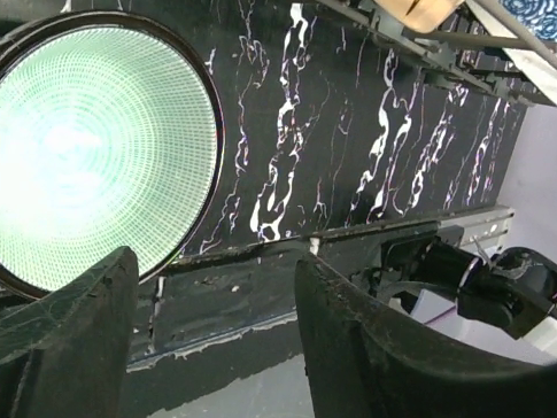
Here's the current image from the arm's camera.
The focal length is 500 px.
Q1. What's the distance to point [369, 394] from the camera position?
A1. About 7.7 cm

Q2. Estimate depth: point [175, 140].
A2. About 22.8 cm

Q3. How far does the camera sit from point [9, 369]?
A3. About 5.8 cm

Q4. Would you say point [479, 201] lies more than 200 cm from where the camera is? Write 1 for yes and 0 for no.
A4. 0

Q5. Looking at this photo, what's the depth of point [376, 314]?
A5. About 9.4 cm

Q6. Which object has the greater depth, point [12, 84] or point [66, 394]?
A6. Point [12, 84]

